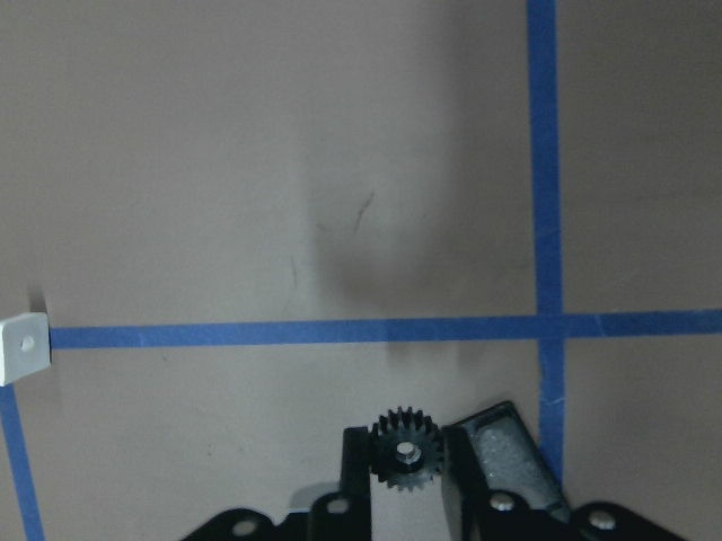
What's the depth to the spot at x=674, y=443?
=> 21.1 cm.
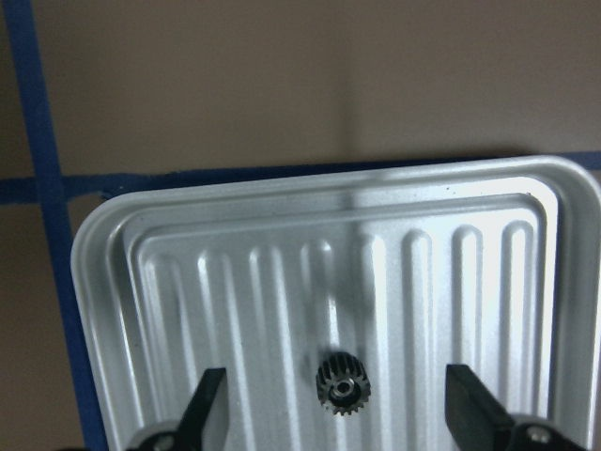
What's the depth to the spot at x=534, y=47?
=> 16.0 cm.
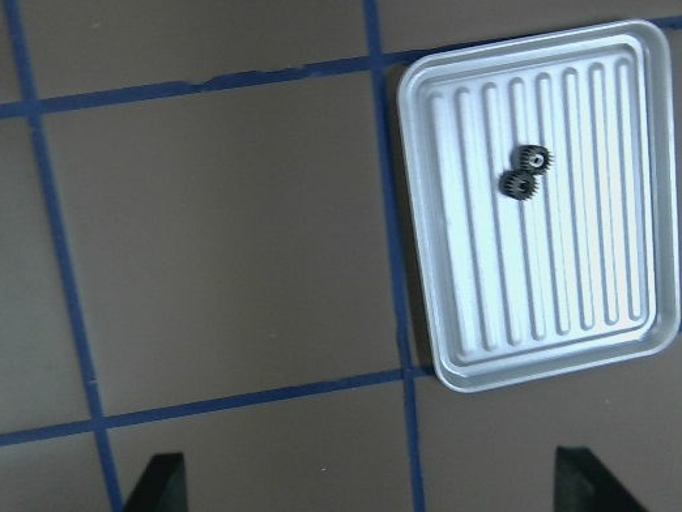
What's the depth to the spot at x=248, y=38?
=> 41.8 cm.
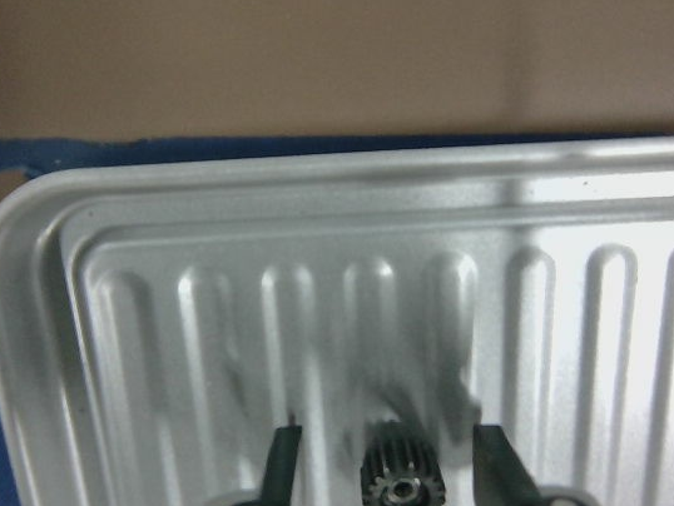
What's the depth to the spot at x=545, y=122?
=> 13.6 cm.
